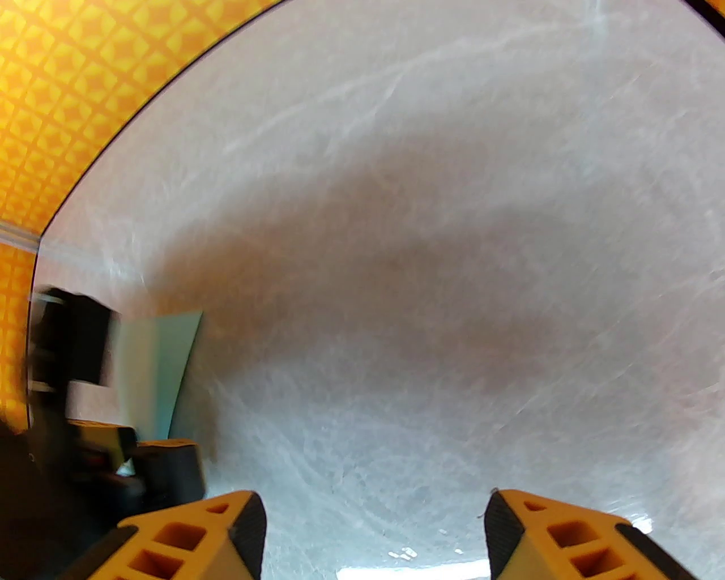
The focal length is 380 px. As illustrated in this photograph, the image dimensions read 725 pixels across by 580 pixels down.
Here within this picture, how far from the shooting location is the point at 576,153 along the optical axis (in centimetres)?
16.9

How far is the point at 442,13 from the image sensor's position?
226 millimetres

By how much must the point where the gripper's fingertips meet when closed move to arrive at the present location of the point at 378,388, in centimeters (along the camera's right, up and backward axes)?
(0.4, 0.9, -10.3)

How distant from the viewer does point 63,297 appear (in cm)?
14.3

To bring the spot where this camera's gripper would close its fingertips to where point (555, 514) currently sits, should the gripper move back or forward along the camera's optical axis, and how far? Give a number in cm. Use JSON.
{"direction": "back", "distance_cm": 1.8}

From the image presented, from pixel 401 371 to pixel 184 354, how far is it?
0.17 m

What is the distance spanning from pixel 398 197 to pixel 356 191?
0.093 feet

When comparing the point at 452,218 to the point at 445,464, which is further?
the point at 452,218

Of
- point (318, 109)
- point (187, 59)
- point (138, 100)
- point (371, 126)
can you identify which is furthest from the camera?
point (138, 100)

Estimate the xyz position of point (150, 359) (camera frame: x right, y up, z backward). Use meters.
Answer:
(-0.184, -0.041, -0.282)

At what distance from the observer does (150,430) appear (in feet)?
0.88

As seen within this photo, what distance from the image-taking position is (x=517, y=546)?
0.222 ft

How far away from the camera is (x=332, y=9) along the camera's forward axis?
0.28 meters

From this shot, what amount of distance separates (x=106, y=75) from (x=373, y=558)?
25.44 inches

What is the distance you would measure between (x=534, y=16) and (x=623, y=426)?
280 mm

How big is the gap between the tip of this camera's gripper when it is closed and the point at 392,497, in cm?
10.0

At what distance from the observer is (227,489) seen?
0.732 ft

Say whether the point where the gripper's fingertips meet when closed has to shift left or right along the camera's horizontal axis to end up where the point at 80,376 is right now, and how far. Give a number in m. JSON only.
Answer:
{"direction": "left", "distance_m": 0.138}

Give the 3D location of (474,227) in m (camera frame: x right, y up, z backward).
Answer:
(0.055, 0.043, -0.187)

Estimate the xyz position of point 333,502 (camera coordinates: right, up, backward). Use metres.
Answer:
(-0.019, -0.106, -0.190)

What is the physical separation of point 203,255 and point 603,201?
0.897 feet

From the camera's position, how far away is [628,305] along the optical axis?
0.15 metres

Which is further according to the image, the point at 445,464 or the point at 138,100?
the point at 138,100

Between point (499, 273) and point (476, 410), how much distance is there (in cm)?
6.7

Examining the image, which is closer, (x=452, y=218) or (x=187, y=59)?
(x=452, y=218)

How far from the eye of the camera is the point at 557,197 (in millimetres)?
171

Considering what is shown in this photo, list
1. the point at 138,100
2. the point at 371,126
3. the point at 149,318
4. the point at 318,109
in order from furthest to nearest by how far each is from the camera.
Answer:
the point at 138,100 > the point at 149,318 > the point at 318,109 > the point at 371,126
